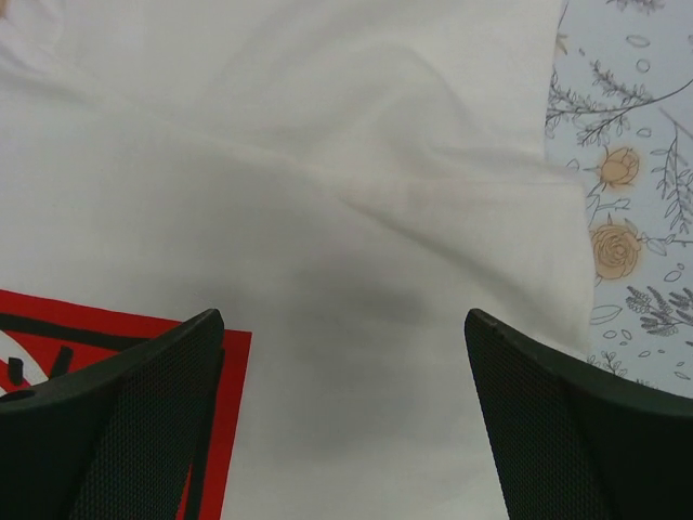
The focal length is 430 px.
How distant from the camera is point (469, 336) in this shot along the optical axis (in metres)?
0.145

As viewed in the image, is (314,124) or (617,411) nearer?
(617,411)

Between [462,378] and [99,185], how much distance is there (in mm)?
183

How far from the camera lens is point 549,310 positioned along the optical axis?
0.660 feet

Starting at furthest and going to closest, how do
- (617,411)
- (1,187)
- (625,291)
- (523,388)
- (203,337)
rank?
(625,291), (1,187), (203,337), (523,388), (617,411)

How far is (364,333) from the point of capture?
0.194m

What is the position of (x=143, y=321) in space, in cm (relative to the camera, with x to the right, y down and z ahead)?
(-8.8, 2.5, 18.4)

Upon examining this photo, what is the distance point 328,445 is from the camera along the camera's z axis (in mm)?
196

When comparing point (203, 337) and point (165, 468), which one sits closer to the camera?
point (165, 468)

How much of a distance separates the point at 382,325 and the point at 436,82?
4.37 inches

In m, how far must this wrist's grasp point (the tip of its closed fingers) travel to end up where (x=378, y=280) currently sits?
0.047

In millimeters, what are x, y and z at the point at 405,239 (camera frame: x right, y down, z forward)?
(26, -11, 192)

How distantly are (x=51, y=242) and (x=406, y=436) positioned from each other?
0.587 ft

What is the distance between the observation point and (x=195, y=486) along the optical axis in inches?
7.55

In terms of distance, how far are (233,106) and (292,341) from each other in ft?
0.345

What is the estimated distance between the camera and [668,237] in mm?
204

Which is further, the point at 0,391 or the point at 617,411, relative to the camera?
the point at 0,391

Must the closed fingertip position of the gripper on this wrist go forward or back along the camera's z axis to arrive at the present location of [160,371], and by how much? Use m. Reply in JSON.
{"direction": "back", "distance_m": 0.050}

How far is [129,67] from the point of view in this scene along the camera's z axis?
0.576 feet

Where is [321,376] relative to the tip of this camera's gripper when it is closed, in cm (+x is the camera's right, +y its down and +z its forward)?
(-1.0, 3.2, 4.4)

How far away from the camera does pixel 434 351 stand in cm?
19.7

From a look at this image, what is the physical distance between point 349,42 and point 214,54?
2.26 inches

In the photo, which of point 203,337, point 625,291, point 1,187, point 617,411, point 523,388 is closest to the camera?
point 617,411

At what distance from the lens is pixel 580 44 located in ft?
0.631

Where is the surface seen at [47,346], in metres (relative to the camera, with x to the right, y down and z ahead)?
(-0.129, 0.035, 0.181)

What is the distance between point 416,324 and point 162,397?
0.121 meters

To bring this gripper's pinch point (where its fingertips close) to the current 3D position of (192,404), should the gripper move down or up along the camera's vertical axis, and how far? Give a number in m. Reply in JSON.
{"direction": "down", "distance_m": 0.020}
